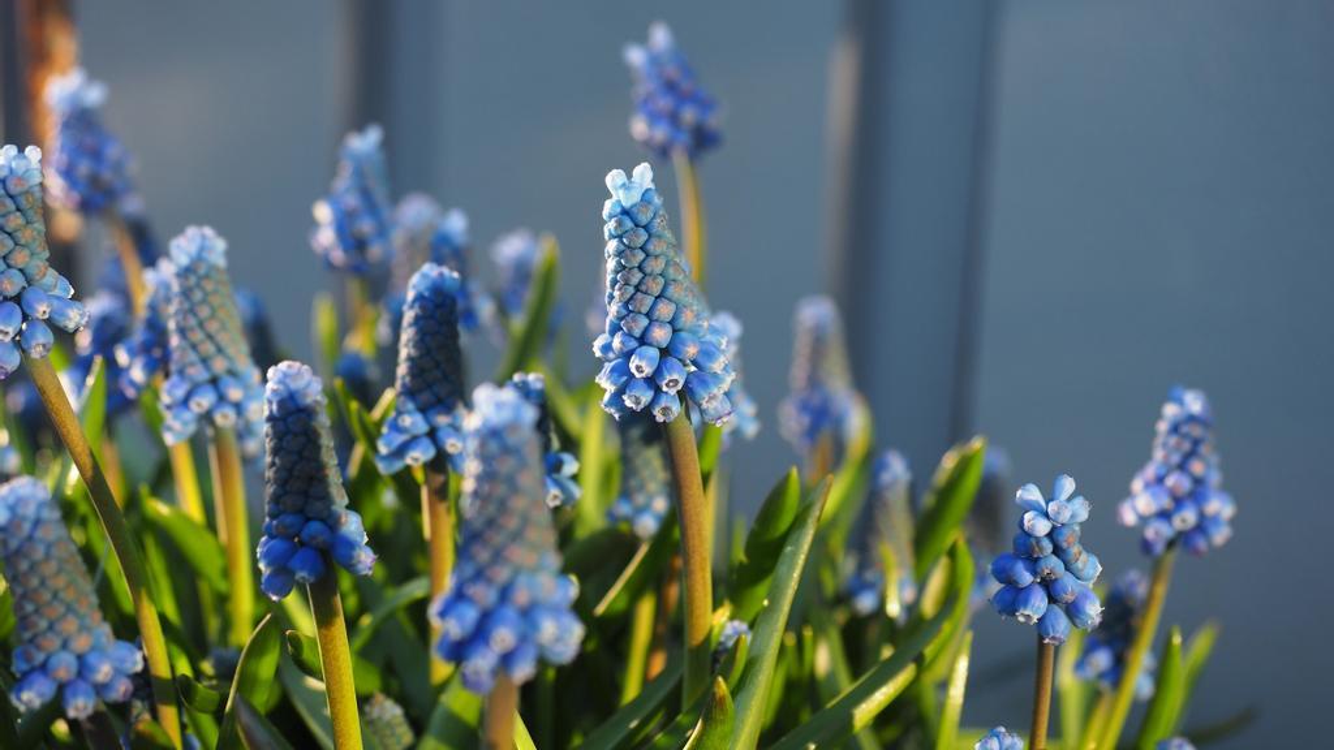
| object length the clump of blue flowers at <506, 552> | 4 cm |
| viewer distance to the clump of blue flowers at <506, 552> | 24 cm |
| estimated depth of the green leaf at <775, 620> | 32 cm |
